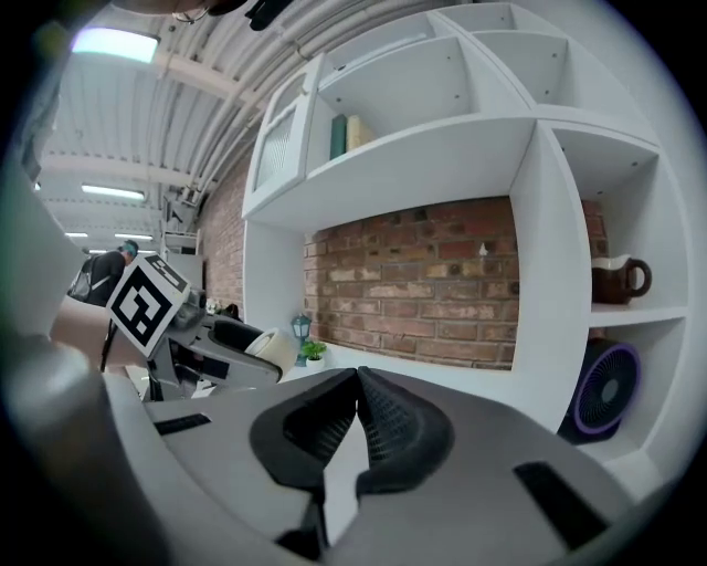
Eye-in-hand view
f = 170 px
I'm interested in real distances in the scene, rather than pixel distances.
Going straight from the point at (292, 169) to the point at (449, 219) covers 44.9 cm.
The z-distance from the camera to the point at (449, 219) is 45.3 cm.
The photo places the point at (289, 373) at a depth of 52.1 cm.
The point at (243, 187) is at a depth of 127.5 cm.
